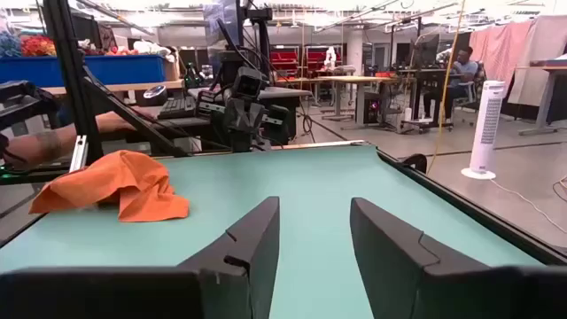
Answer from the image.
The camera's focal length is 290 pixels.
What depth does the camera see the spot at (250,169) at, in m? 0.691 m
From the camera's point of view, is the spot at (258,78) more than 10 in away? Yes
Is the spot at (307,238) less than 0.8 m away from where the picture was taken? Yes
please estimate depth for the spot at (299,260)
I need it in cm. 37.8 cm
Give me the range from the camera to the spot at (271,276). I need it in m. 0.088 m
